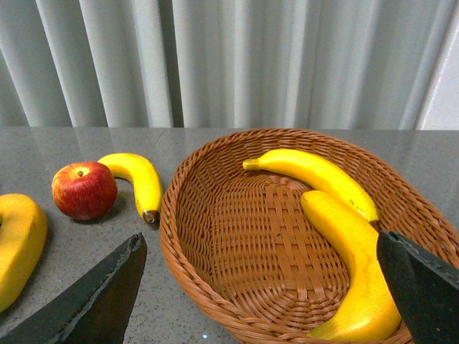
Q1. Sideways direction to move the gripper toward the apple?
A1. Left

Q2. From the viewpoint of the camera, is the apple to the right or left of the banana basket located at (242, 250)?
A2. Left

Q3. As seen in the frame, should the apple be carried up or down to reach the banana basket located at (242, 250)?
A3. Down

